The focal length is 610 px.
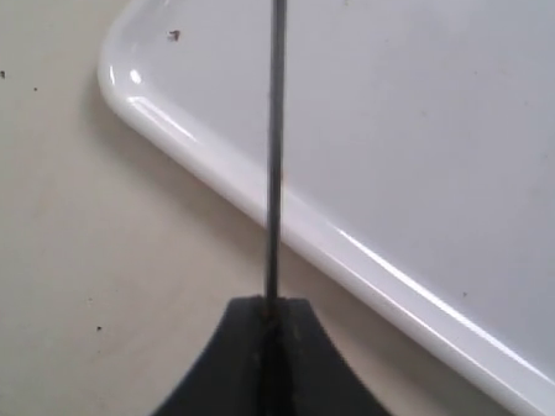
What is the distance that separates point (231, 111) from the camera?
0.251 metres

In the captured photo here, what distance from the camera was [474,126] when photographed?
22.9 centimetres

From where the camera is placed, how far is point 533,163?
0.222 m

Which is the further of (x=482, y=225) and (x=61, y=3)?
(x=61, y=3)

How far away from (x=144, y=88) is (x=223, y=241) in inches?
3.00

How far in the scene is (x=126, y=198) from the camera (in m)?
0.254

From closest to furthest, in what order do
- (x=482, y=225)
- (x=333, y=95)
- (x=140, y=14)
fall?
(x=482, y=225) < (x=333, y=95) < (x=140, y=14)

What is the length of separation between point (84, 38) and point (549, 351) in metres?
0.227

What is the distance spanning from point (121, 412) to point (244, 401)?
0.173 meters

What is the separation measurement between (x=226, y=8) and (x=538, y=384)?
0.188m

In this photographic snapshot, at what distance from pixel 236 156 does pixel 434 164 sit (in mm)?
78

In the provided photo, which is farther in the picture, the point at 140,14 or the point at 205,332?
the point at 140,14

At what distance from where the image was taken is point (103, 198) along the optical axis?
0.256m

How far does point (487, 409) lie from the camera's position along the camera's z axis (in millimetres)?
212

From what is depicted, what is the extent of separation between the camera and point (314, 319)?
10.7 centimetres

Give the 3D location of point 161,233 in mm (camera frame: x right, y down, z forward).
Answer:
(-47, 11, 247)

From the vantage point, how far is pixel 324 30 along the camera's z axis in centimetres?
24.9

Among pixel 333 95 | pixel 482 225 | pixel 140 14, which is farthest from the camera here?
pixel 140 14

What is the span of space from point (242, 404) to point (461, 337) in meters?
0.149

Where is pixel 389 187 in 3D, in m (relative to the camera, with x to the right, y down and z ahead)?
(0.043, -0.008, 0.231)

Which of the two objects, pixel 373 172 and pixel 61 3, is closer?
pixel 373 172

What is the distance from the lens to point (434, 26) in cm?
24.0

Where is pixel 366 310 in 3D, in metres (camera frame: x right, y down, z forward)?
(0.033, 0.038, 0.226)
